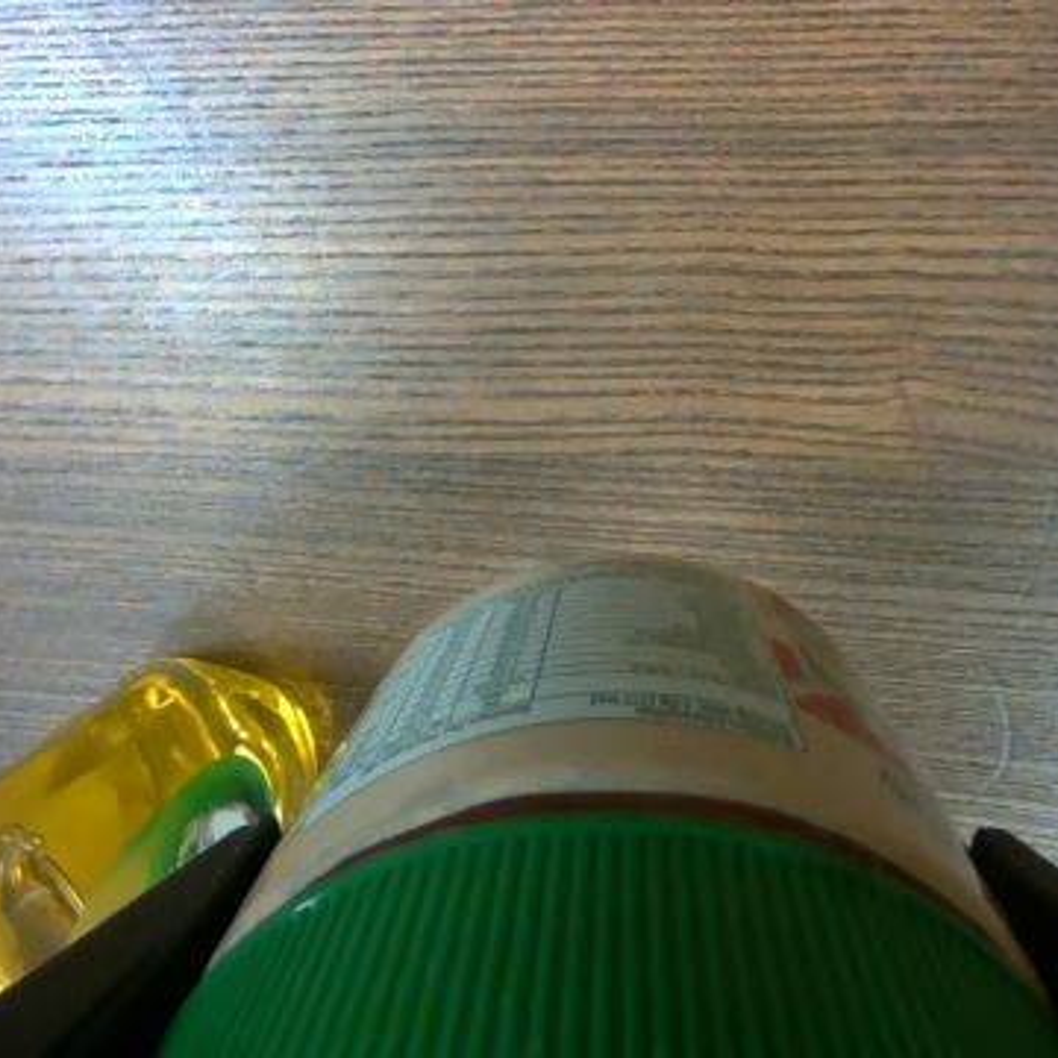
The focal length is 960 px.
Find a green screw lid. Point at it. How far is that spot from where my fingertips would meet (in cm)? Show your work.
Where the fingertips would meet: at (623, 877), depth: about 9.5 cm
Green screw lid: at (548, 936), depth: about 5.5 cm
Forward = object depth - fingertip depth = 5.5 - 9.5 = -4.0 cm
Right of the fingertips: about -0.4 cm
Down from the fingertips: about -1.1 cm
Total distance = sqrt(forward^2 + right^2 + down^2) = sqrt((-4.0)^2 + (-0.4)^2 + (-1.1)^2) = 4.2 cm
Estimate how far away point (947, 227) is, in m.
0.154
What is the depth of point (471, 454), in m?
0.178
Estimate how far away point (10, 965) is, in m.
0.130
